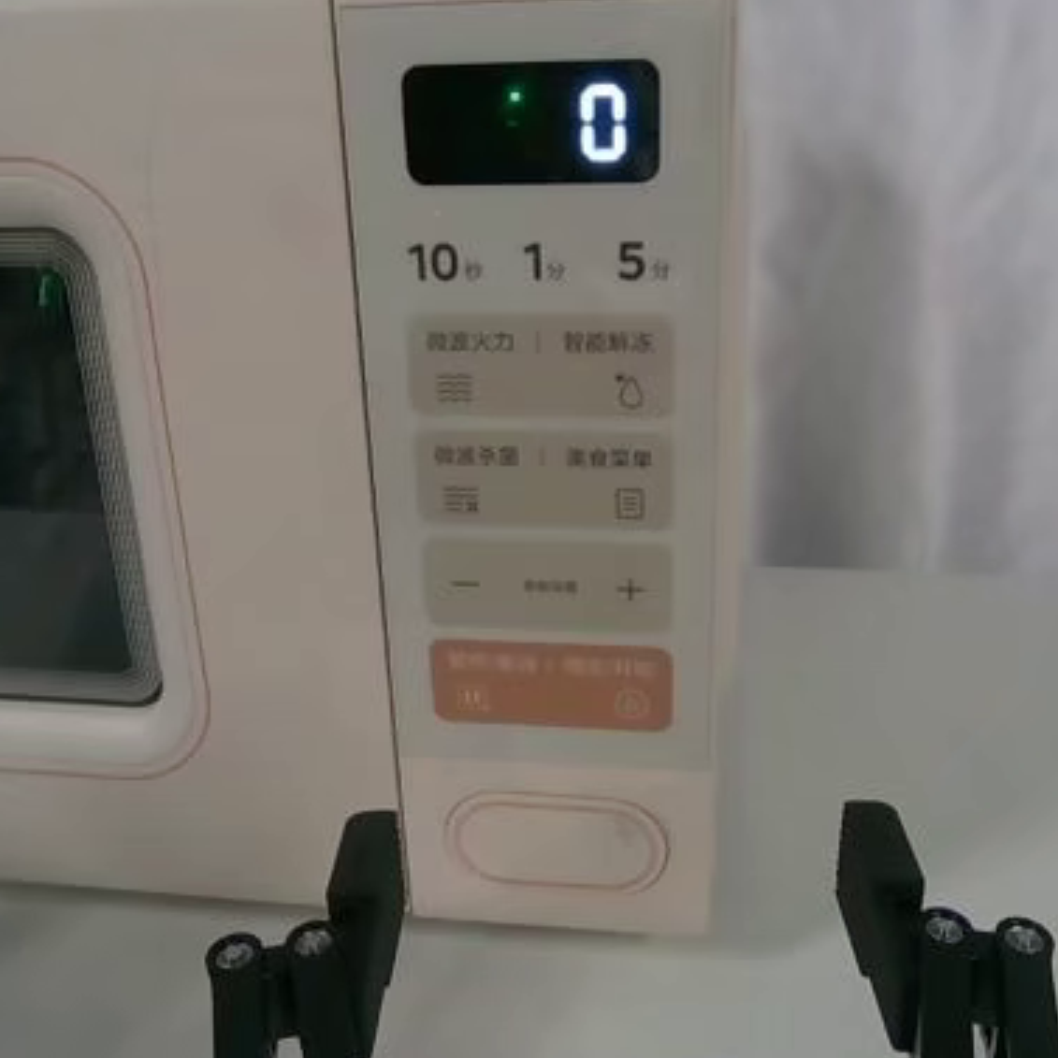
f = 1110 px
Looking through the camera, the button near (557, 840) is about 28 cm away.
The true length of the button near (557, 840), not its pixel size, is 6 cm.
